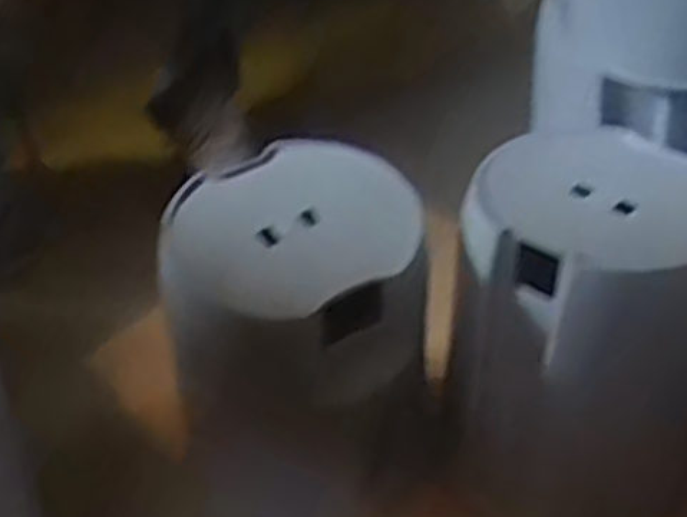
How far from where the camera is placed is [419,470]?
954 millimetres

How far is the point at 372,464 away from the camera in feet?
3.061

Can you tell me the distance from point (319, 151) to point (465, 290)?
0.185m

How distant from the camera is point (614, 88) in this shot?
3.568ft

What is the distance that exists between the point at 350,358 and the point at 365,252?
0.092 m

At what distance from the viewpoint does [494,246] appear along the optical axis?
865mm

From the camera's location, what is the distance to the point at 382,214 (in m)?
0.907

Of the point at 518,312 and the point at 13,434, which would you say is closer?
the point at 13,434

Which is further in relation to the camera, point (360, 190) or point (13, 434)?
point (360, 190)

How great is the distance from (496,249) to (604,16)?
0.436 meters

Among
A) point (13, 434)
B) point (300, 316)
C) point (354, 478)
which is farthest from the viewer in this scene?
point (354, 478)

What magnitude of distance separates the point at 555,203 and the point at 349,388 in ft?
0.783

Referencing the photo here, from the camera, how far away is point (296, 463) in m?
0.962

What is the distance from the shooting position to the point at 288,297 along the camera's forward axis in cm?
86.1

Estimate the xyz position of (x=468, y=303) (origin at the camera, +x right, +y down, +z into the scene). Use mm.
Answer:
(113, 42, 934)

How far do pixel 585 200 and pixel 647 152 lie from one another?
0.082 m

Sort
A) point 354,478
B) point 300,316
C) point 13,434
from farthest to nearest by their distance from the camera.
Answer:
1. point 354,478
2. point 300,316
3. point 13,434

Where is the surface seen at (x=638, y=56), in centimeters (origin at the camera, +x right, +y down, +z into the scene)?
(32.5, -22.1, 116.3)

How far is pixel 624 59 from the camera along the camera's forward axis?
1183mm

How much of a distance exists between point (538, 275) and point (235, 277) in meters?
0.258

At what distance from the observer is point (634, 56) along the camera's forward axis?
1173mm

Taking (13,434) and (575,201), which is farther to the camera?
(575,201)

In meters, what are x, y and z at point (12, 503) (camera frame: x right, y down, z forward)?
(-0.151, 0.112, 0.453)
